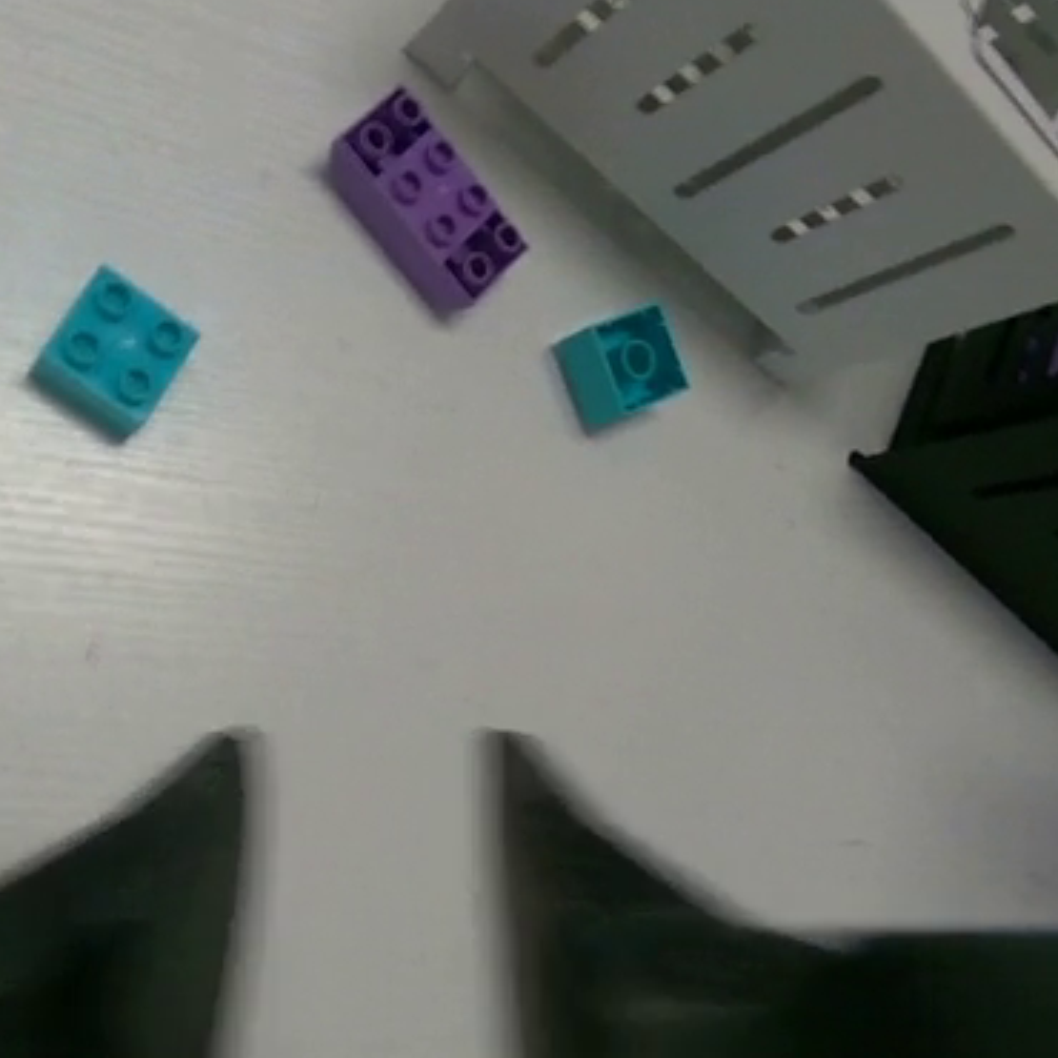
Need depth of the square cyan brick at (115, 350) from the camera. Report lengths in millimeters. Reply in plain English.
Seen from the camera, the square cyan brick at (115, 350) lies at a depth of 294 mm.
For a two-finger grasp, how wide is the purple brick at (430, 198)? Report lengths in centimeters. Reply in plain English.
The real-world width of the purple brick at (430, 198) is close to 3.7 cm.
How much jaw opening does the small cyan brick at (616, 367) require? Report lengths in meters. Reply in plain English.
The small cyan brick at (616, 367) has a width of 0.039 m.
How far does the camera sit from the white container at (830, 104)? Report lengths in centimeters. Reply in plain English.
The white container at (830, 104) has a depth from the camera of 30.8 cm.
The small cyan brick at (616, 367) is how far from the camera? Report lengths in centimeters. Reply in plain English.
The estimated depth of the small cyan brick at (616, 367) from the camera is 37.3 cm.
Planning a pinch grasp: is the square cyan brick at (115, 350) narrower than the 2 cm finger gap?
No
